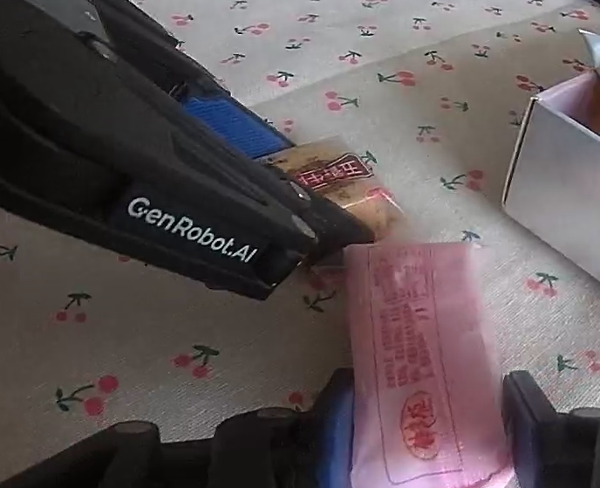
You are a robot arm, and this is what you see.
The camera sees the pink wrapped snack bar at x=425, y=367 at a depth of 5 inches.
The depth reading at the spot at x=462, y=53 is 13 inches.
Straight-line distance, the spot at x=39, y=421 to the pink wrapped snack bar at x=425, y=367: 4 inches.
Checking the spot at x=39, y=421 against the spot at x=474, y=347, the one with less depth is the spot at x=474, y=347.
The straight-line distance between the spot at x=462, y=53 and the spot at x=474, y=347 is 9 inches.
